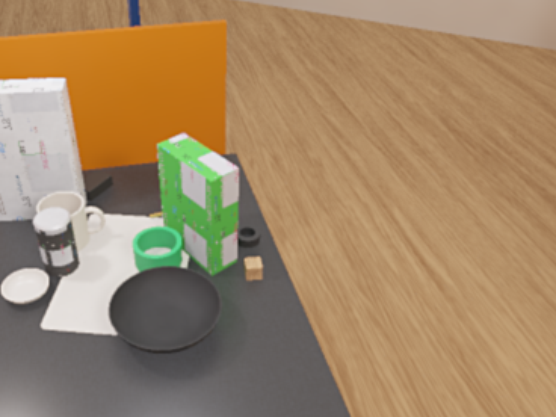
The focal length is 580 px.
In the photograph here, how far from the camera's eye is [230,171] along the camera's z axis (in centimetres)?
97.7

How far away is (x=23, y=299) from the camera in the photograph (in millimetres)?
991

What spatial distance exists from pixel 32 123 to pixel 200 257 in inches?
16.08

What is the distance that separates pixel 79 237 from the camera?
1.09 metres

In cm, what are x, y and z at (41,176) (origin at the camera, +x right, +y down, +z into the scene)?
(-47.9, -6.6, 111.9)

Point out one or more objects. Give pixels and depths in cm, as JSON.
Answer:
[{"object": "bowl", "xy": [24, 286], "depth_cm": 101.8}, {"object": "can", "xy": [56, 242], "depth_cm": 99.2}, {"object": "box", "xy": [97, 183], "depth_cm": 125.0}]

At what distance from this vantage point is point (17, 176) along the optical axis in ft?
3.64

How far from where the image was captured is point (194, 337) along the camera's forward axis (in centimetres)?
94.7

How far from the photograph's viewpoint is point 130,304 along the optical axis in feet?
3.23

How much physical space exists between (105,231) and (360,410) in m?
0.88

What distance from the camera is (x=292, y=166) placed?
8.379ft

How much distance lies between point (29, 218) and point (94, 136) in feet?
1.22

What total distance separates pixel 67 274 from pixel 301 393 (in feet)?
1.58

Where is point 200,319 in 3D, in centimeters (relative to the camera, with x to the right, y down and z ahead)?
(-13.5, 19.1, 98.2)

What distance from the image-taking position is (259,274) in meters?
1.08
